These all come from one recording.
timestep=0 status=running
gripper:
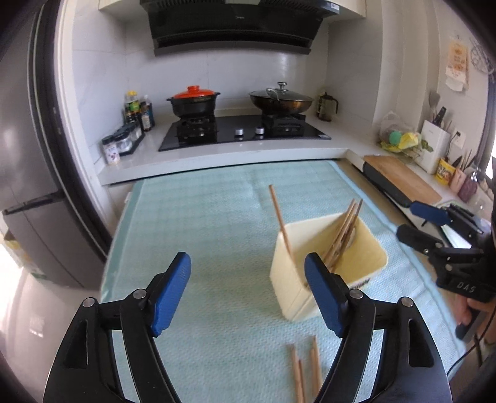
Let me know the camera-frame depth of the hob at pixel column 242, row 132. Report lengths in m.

0.743 m

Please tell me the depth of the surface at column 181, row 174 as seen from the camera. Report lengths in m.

0.641 m

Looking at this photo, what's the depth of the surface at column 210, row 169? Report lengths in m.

0.659 m

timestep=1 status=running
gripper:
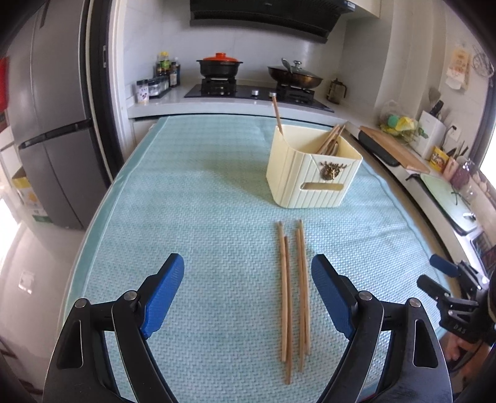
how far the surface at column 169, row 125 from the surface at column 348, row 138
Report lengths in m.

0.772 m

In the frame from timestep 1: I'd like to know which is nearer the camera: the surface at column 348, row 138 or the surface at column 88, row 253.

the surface at column 88, row 253

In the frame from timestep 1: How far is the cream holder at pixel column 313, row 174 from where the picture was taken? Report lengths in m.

0.316 m

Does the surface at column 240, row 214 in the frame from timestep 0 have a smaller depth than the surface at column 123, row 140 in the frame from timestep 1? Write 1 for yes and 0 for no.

1

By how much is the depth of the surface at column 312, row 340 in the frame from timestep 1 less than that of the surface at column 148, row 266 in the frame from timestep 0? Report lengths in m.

0.170 m

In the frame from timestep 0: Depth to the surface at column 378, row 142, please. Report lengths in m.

0.825 m

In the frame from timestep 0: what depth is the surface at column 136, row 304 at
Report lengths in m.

0.066 m

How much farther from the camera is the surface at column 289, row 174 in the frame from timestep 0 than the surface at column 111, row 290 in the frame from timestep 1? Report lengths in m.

0.437 m

